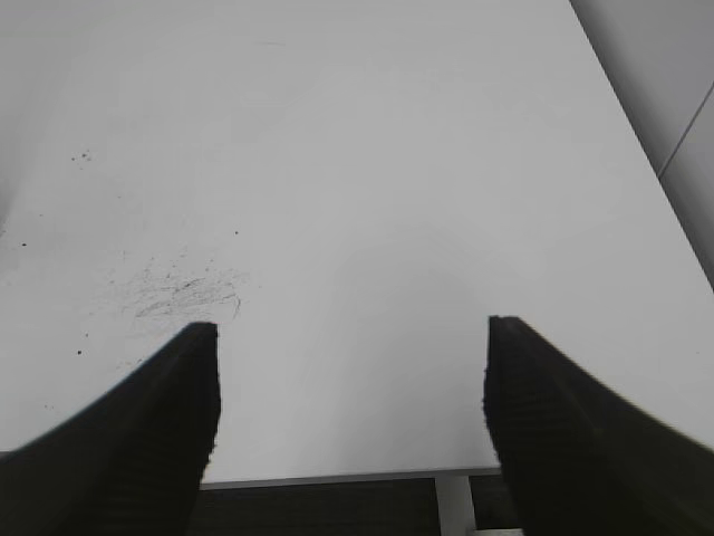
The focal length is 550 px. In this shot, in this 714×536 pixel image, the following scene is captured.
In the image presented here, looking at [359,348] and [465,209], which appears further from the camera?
[465,209]

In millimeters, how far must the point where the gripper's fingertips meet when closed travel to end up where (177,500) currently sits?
44

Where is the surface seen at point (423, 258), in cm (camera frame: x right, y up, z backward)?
(4.8, -0.9, -41.7)

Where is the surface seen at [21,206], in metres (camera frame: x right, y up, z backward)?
(-0.281, 0.034, -0.459)

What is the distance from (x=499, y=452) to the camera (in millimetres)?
113

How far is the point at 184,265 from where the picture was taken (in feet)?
1.378

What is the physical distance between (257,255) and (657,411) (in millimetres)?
293

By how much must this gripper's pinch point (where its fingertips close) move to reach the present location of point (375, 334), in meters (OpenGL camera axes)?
(0.012, -0.036, -0.261)

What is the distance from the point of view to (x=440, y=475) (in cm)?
33.4

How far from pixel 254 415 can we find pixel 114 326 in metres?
0.125

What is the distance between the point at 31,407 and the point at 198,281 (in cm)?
13.1

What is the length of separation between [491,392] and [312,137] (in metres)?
0.410

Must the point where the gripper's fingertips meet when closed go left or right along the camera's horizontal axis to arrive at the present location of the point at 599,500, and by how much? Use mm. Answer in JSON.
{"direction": "right", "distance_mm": 32}

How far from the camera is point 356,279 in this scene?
40.8 cm

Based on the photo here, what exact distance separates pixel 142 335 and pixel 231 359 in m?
0.068

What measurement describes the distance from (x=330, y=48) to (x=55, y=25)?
1.028 feet

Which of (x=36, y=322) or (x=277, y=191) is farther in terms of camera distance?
(x=277, y=191)

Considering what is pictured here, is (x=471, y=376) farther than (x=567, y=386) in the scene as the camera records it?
Yes

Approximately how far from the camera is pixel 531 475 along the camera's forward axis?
3.78 inches

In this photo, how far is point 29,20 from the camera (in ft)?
2.032

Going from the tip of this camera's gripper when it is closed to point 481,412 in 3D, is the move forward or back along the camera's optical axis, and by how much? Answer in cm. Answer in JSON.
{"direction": "forward", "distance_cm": 22.7}

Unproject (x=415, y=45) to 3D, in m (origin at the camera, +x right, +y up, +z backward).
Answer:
(0.058, 0.211, -0.576)

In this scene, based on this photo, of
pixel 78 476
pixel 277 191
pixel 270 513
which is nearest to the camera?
pixel 78 476

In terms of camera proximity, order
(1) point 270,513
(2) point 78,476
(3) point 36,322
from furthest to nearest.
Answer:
(1) point 270,513 → (3) point 36,322 → (2) point 78,476

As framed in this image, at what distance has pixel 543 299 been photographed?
1.292 feet

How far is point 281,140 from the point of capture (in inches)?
19.61

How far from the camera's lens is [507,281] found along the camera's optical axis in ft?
1.323
